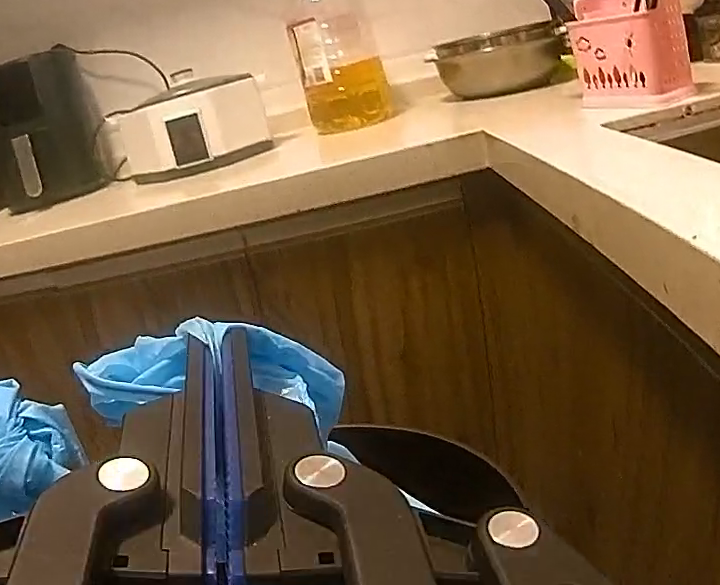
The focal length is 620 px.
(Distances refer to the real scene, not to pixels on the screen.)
straight-line distance pixel (611, 430) to pixel (287, 304) = 18.4 inches
foreground pick, pixel (26, 108) vs pixel (611, 430) = pixel (611, 430)
lens-to-pixel (356, 119) distance = 42.6 inches
Distance (pixel (92, 269), pixel (356, 119)) = 21.1 inches
